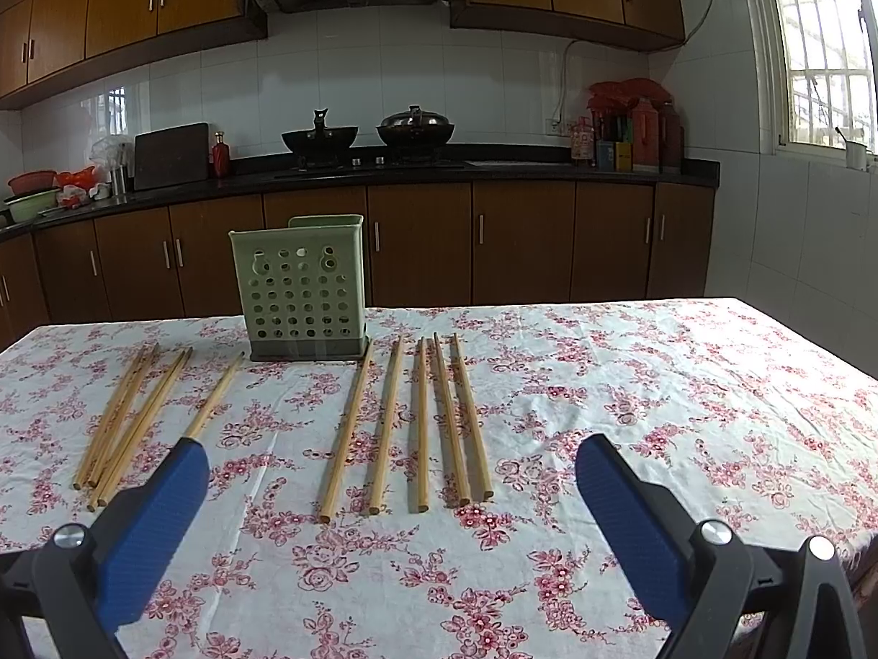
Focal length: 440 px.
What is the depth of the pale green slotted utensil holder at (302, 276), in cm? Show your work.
Actual size ≈ 12.8 cm
Edge pixels: (240, 290), (363, 286)
Size in the image = √((363 − 240)² + (290 − 286)²) = 123 px
Depth = focal length × actual size ÷ size in the image = 440 × 12.8 ÷ 123 = 45.8 cm
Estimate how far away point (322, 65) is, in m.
1.84
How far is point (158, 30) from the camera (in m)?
1.39
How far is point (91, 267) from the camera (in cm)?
153.8
